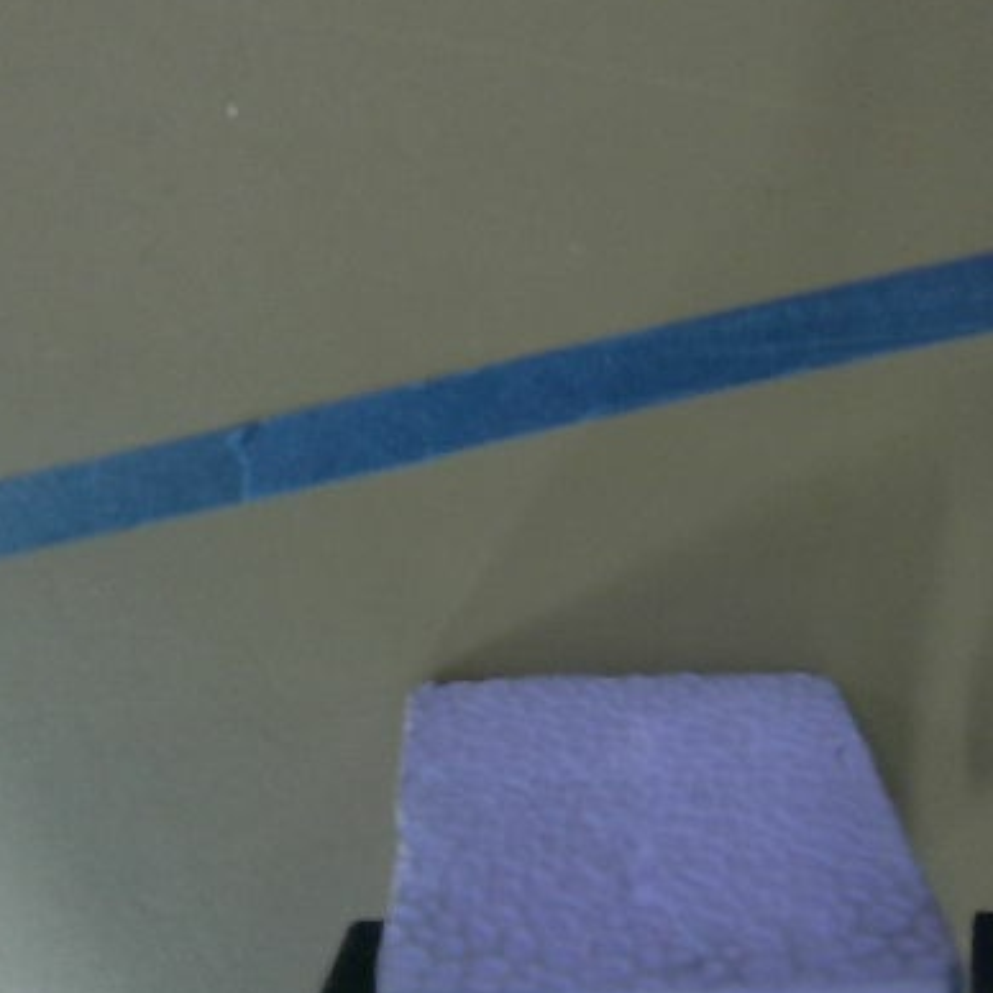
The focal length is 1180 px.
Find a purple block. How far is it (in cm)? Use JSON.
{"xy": [664, 884], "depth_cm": 12.3}
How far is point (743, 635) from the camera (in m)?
0.166
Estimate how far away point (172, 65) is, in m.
0.134
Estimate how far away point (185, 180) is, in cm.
13.9
